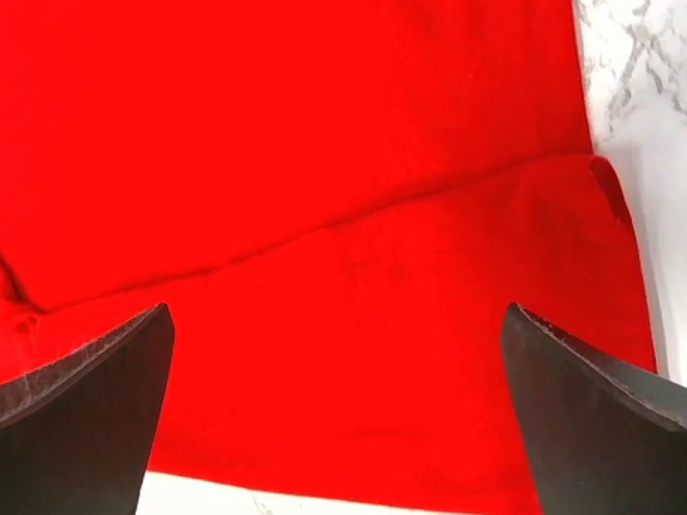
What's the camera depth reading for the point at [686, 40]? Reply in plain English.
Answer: The point at [686, 40] sits about 16.3 cm away.
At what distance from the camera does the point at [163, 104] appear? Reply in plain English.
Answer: Its depth is about 29.7 cm.
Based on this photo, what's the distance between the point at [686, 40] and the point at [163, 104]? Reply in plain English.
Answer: They're about 23.3 cm apart.
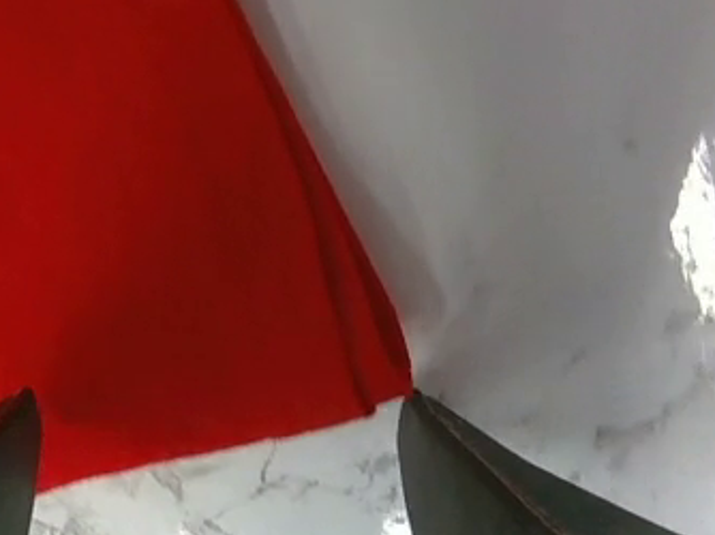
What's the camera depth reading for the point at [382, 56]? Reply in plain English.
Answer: The point at [382, 56] sits about 12.7 cm away.
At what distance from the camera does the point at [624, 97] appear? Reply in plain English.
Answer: Its depth is about 12.4 cm.
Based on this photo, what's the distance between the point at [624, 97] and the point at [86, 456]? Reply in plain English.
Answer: They're about 12.3 cm apart.
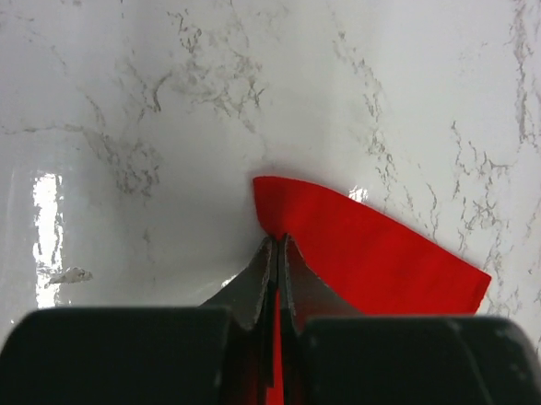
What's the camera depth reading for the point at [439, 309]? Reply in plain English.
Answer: The point at [439, 309] sits about 20.0 cm away.
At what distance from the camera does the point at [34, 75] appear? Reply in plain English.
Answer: Its depth is about 10.9 cm.
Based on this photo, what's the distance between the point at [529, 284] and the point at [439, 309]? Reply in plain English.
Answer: They're about 8.3 cm apart.
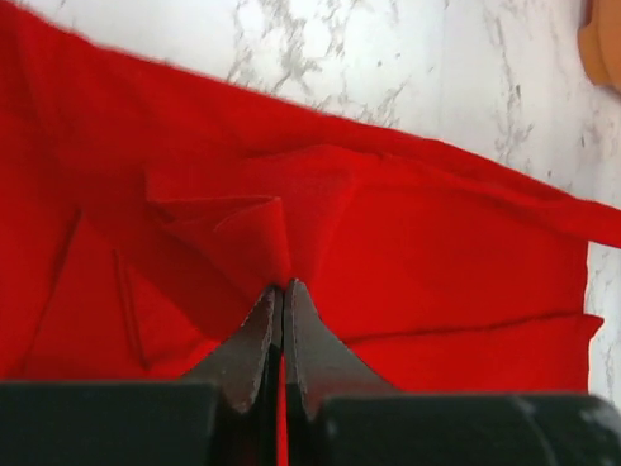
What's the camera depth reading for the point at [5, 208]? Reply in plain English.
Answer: The point at [5, 208] sits about 23.8 cm away.
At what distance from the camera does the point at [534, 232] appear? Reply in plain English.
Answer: Its depth is about 50.3 cm.
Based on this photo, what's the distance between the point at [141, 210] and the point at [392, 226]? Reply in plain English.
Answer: They're about 20.0 cm apart.
